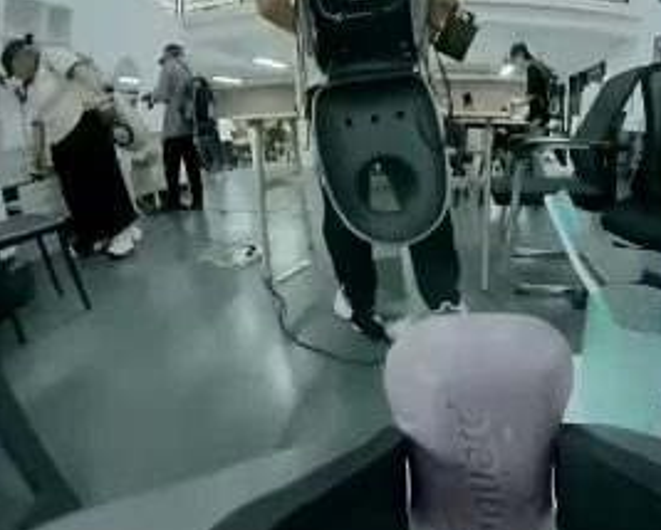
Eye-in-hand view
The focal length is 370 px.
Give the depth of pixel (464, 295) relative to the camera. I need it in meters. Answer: Roughly 1.46 meters.
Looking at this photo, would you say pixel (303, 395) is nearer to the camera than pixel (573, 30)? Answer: Yes.
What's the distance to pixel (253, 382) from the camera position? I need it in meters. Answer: Roughly 1.16 meters.
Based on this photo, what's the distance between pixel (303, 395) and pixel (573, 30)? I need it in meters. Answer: Roughly 6.35 meters.
